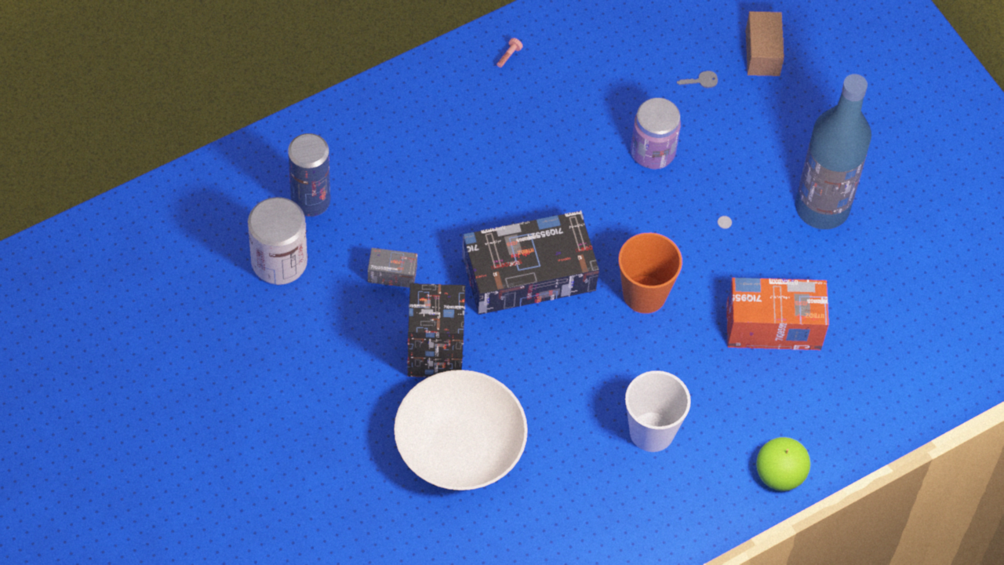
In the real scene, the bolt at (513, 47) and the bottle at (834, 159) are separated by 0.52 metres, point to point.
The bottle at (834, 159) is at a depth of 3.59 metres.
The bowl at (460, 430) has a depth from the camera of 3.58 metres.
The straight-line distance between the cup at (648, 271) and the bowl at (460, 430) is 0.34 metres.
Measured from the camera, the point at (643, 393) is 3.56 metres away.
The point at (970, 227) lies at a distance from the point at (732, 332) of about 0.39 metres.
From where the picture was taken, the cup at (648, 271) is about 3.69 metres away.
